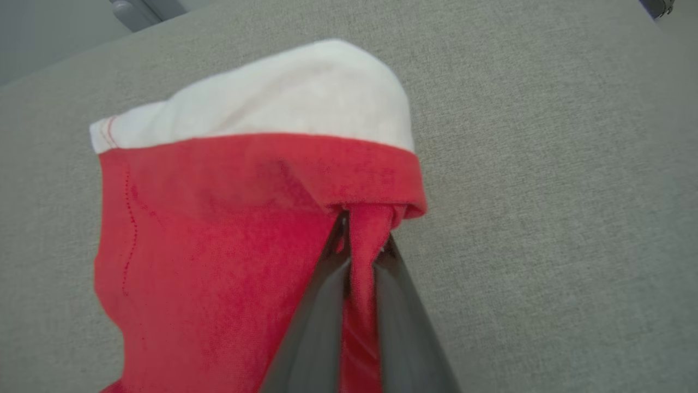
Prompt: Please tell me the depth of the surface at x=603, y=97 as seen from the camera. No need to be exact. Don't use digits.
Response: Thirteen centimetres

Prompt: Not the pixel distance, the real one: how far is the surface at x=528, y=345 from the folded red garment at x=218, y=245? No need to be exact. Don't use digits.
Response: Fourteen centimetres

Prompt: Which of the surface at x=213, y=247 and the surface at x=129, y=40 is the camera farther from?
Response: The surface at x=129, y=40

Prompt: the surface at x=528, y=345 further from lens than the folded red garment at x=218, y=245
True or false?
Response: False

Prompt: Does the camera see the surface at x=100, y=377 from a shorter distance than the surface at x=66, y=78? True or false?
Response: True

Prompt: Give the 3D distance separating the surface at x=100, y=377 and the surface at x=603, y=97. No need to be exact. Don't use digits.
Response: Twenty-nine centimetres

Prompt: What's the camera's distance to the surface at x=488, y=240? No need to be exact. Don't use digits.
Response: Twelve centimetres

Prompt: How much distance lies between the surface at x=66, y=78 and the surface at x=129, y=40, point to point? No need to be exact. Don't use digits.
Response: Five centimetres

